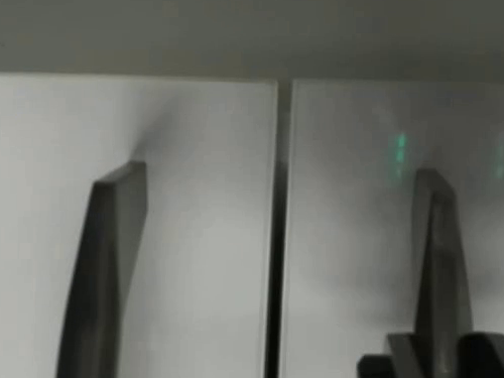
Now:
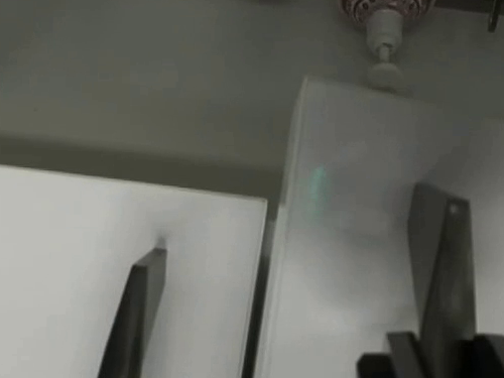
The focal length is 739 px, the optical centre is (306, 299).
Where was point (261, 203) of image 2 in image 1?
[270, 89]
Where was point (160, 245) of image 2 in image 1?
[137, 157]
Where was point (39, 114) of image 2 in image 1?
[8, 51]
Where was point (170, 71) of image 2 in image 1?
out of view
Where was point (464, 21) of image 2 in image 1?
out of view
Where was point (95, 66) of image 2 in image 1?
out of view
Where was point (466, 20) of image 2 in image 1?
out of view
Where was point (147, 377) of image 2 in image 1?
[136, 332]
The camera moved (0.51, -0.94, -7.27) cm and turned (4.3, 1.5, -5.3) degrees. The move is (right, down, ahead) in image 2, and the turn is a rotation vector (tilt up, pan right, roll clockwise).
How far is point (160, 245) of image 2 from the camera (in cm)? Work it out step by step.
In image 1: (137, 157)
Lens distortion: small
Without the rotation = (137, 157) rotated by (-4.3, -1.5, 5.3) degrees = (130, 197)
Shift in y = 197 − 245 = -48 px
Pixels from centre = 197 − 299 = -102 px
Depth = (focal length × move down − pixels from centre × move ahead) ÷ shift = (739 × (-0.94) − (-102) × (-7.27)) ÷ (-48) = (-694.66 − 741.54) ÷ (-48) = -1436.2 ÷ (-48) = 29.9 cm
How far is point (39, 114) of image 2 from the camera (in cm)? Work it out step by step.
In image 1: (8, 51)
Lens distortion: small
Without the rotation = (8, 51) rotated by (-4.3, -1.5, 5.3) degrees = (14, 82)
Shift in y = 82 − 114 = -32 px
Pixels from centre = 82 − 299 = -217 px
Depth = (focal length × move down − pixels from centre × move ahead) ÷ shift = (739 × (-0.94) − (-217) × (-7.27)) ÷ (-32) = (-694.66 − 1577.59) ÷ (-32) = -2272.25 ÷ (-32) = 71.0 cm
